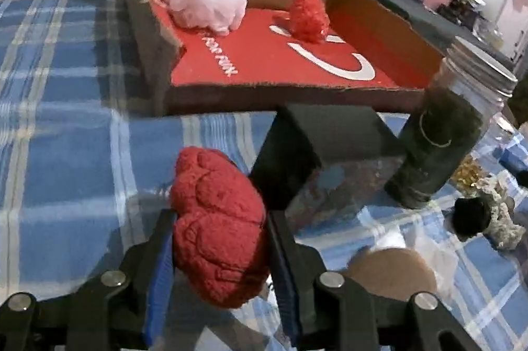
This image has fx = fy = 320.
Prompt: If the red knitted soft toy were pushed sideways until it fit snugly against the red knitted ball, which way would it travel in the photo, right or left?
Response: Right.

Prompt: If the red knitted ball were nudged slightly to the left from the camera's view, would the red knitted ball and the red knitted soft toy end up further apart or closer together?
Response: Closer together.

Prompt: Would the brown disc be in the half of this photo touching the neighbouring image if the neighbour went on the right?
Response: Yes.

